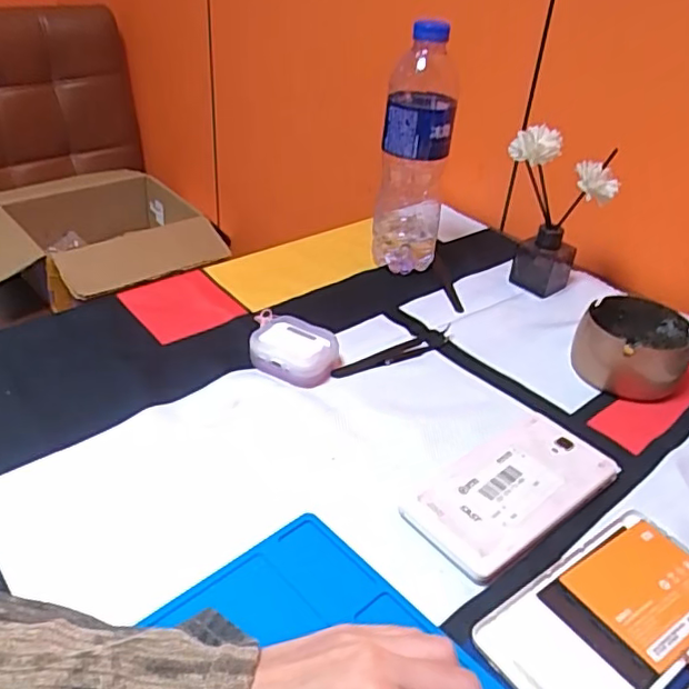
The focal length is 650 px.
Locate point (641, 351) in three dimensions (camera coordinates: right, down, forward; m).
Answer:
(0.229, 0.006, 0.500)

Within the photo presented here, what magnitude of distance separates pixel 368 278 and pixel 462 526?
12.89 inches

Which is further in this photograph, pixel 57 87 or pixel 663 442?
pixel 57 87

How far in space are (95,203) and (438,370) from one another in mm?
990

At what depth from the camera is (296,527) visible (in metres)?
0.39

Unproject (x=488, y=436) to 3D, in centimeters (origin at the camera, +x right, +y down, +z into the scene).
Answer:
(10.1, 6.4, 45.6)

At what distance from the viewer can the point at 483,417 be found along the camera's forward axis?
48.1 centimetres

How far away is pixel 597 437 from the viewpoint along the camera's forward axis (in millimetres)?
474

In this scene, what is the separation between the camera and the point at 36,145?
4.076 feet

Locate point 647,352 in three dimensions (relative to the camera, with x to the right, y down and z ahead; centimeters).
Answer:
(23.3, 0.6, 50.0)

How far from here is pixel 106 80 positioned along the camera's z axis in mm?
1278

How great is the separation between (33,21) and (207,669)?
50.74 inches

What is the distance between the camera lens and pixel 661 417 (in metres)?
0.50

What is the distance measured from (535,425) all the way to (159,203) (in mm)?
1035

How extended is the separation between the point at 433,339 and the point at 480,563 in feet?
0.76

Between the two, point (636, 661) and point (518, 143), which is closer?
point (636, 661)

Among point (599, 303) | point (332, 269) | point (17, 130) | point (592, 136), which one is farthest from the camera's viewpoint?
point (17, 130)

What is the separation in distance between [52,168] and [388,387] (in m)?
1.04

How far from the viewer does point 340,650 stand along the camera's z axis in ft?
0.88

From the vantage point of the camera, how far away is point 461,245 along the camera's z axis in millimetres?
738

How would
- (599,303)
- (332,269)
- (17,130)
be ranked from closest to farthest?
(599,303), (332,269), (17,130)

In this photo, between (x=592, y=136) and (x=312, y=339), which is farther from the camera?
(x=592, y=136)

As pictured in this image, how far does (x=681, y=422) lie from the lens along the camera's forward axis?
493mm
